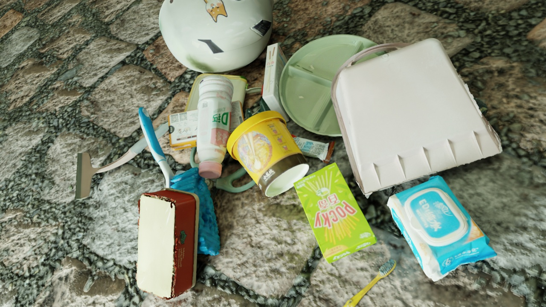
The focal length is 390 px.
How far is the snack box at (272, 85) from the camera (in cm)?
82.8
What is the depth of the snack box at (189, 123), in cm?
79.1
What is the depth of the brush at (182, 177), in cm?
72.6
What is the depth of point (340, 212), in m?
0.636
